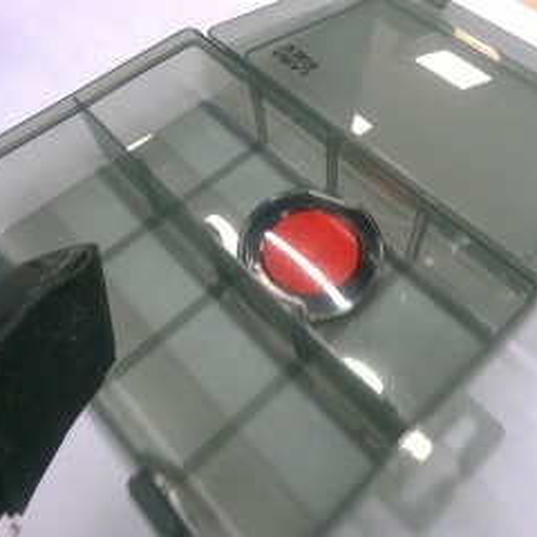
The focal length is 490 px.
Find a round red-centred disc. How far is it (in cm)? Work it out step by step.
Pixel: (312, 249)
Edges: (279, 221), (341, 283)
Size in the image = √((341 − 279)² + (283 − 221)²) = 88 px
True size ≈ 3.9 cm
Depth = focal length × true size / size in the image = 490 × 3.9 / 88 = 21.7 cm
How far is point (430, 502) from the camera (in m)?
0.169
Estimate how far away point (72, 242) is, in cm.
22.2
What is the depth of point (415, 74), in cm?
26.8
